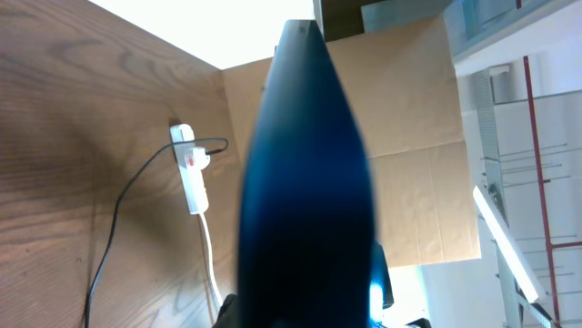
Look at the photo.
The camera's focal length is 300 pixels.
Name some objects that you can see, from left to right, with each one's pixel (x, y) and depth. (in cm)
white power plug: [191, 159]; 63.8 cm
brown cardboard box: [399, 84]; 94.7 cm
white tube light: [524, 274]; 234.7 cm

